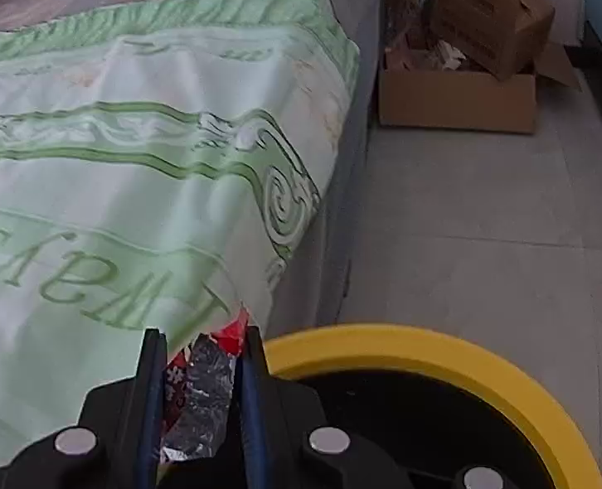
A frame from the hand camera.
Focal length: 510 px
distance camera the spot at (218, 23)
In cm, please.
64.5

Is the distance from the camera to the spot at (109, 307) smaller than the distance from the camera to the spot at (250, 82)? (Y/N)
Y

Check which of the spot at (361, 11) and the spot at (450, 260) is farther from the camera.
spot at (450, 260)

The spot at (318, 480) — depth? In cm, please.
7.9

What's the range from the camera to the spot at (537, 235)? In cm, please.
102.3

